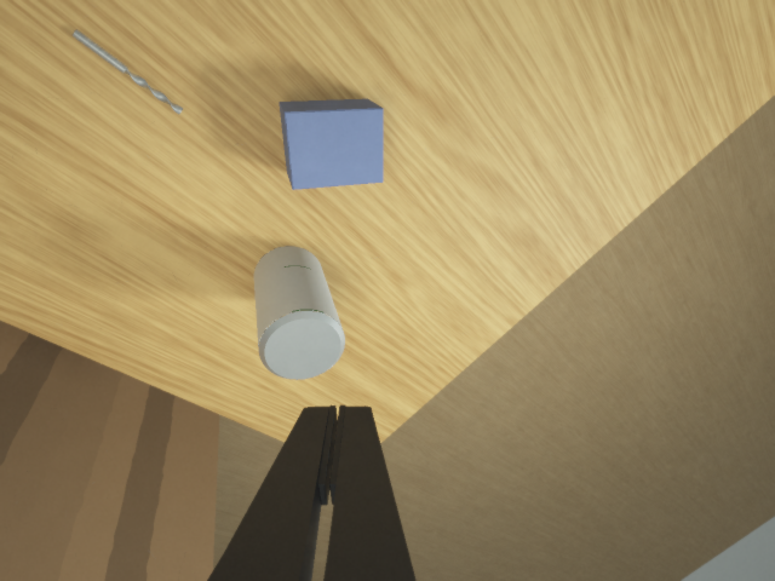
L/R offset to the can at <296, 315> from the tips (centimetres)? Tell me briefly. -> It comes to 5.2 cm left.
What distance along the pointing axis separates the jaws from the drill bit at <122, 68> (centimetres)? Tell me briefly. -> 25.4 cm along the approach axis.
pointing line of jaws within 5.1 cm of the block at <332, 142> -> Yes
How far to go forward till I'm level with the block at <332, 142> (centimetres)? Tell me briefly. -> The block at <332, 142>: 25.2 cm.
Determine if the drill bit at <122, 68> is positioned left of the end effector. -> Yes
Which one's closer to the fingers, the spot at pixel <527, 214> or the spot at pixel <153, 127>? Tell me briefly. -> Nearer: the spot at pixel <153, 127>
